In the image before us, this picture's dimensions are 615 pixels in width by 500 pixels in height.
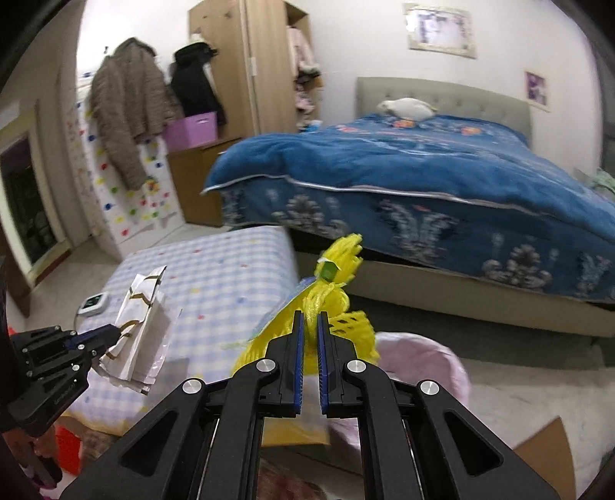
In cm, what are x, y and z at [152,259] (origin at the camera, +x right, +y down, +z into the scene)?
(-40.1, -0.6, 50.5)

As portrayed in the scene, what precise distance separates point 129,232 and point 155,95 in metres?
0.97

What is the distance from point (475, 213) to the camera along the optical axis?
422 millimetres

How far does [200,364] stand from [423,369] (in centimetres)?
45.2

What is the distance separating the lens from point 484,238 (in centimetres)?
43.9

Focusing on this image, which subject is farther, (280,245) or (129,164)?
(129,164)

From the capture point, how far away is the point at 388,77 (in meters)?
1.78

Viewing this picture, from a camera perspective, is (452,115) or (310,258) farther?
(452,115)

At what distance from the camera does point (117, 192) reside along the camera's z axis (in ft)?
3.73

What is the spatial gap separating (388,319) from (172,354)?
733 millimetres

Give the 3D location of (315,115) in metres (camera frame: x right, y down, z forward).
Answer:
(0.055, -1.589, 2.245)

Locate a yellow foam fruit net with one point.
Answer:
(334, 296)

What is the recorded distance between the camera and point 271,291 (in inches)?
15.52

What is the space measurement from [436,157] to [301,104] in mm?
1995

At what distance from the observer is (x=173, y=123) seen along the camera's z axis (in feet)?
4.06

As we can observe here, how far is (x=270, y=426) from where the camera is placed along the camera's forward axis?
0.20m

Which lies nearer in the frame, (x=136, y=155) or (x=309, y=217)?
(x=309, y=217)

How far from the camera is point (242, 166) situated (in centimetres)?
59.1
